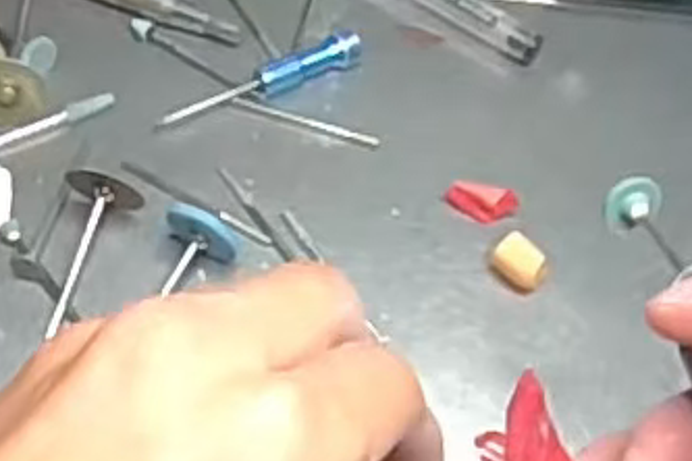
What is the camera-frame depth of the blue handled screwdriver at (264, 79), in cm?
33.3
